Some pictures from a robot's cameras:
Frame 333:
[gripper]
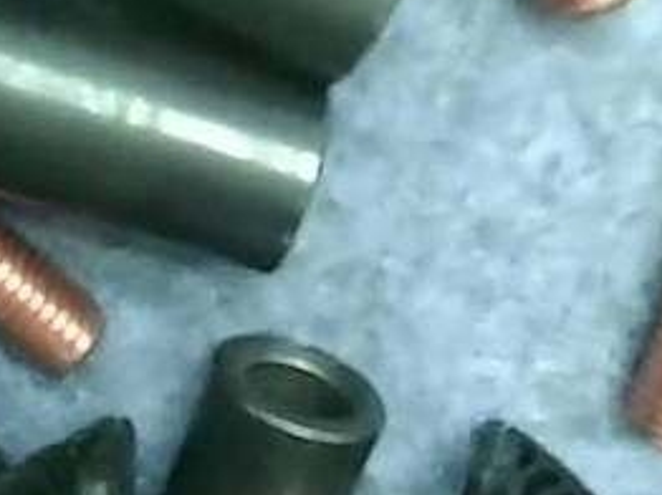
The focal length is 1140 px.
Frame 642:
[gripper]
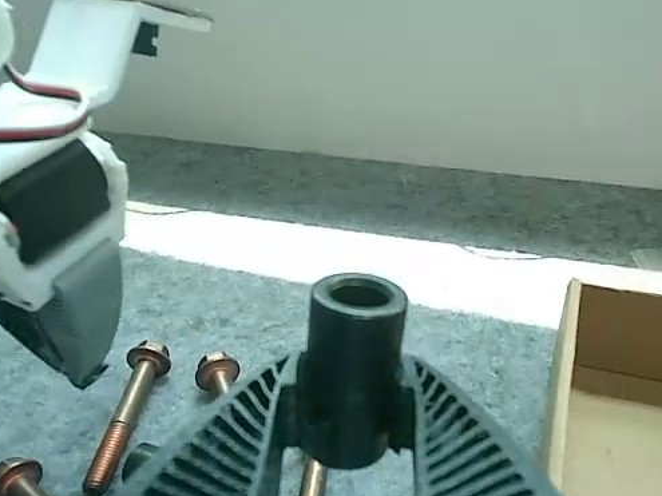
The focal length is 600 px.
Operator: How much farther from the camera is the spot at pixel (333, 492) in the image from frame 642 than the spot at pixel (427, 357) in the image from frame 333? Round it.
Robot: 0.12 m.
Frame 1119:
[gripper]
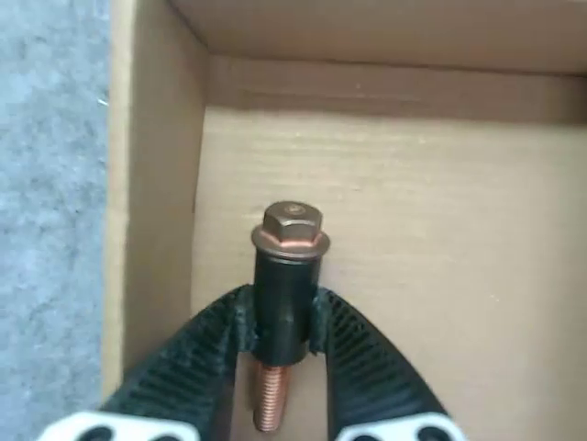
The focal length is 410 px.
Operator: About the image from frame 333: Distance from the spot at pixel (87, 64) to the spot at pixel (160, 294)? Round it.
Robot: 0.03 m.
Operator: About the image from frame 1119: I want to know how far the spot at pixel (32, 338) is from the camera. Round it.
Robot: 0.14 m.
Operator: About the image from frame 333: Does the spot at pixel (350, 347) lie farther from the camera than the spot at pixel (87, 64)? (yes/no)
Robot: Yes.
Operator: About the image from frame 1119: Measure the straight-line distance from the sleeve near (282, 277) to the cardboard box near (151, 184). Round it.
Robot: 0.04 m.
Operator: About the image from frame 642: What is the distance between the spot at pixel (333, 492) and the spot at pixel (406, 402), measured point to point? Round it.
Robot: 0.14 m.
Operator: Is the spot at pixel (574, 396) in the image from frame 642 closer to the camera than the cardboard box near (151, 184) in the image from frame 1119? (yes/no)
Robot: No.
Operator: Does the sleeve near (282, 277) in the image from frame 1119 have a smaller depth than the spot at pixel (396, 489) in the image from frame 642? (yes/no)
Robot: Yes.
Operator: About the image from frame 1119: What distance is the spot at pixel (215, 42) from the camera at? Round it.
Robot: 0.12 m.
